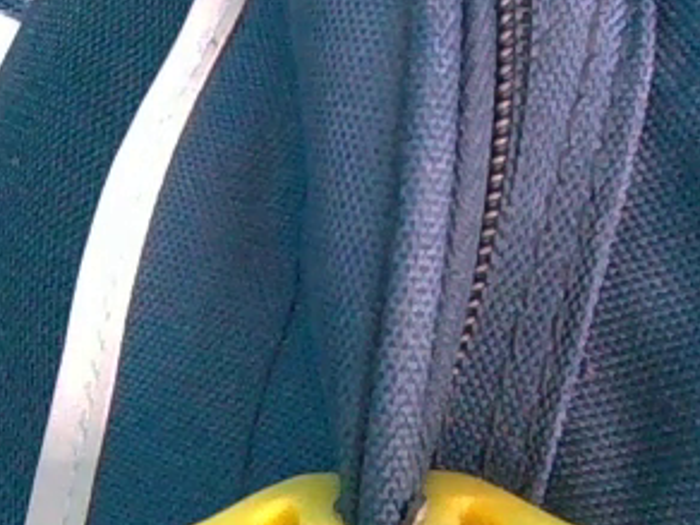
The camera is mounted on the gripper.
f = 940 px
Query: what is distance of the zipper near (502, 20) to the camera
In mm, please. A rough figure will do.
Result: 89
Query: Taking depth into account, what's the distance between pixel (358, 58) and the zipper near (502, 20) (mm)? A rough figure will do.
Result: 14
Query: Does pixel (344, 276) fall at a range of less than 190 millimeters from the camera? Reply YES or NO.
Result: YES
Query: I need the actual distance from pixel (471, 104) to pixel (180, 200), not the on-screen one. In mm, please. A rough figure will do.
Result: 45
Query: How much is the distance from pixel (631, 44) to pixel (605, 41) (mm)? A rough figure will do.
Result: 3
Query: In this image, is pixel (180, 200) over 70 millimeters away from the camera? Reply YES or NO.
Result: YES
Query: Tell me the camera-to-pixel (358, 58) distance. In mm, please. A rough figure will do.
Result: 90
